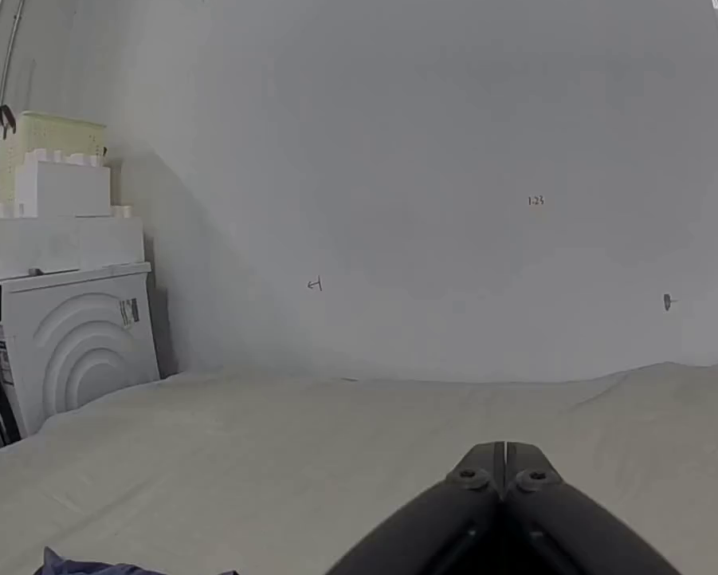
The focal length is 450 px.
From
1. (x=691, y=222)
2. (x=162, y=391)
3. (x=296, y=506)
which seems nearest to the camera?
(x=296, y=506)

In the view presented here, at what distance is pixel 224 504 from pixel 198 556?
12.8 cm

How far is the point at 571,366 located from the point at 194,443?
3.045 ft

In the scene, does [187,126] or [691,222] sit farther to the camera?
[187,126]

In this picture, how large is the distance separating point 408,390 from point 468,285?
1.043 feet

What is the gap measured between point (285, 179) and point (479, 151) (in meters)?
0.589

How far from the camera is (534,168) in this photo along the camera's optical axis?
1070 millimetres

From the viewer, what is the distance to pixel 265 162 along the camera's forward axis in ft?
4.526

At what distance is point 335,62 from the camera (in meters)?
1.255

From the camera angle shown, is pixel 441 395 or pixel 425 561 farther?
pixel 441 395

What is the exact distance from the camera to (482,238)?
3.756ft

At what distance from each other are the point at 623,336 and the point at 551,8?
3.058ft

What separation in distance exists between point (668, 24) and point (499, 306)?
36.56 inches

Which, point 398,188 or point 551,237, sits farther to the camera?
point 398,188

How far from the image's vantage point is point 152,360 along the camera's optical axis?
146.6 centimetres

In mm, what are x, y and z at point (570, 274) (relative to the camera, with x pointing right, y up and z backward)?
(538, 29, -1065)

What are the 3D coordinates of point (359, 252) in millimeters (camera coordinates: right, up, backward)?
(-1, 98, -1286)

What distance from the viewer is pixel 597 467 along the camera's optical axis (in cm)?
59.5

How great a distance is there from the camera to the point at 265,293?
4.675 feet

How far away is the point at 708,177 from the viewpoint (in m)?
0.886

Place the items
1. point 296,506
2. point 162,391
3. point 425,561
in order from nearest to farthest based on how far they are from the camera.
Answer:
point 425,561, point 296,506, point 162,391

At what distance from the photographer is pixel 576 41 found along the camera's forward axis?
0.979 metres

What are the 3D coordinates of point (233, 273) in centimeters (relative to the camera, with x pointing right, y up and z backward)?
(-41.5, 3.9, -146.9)
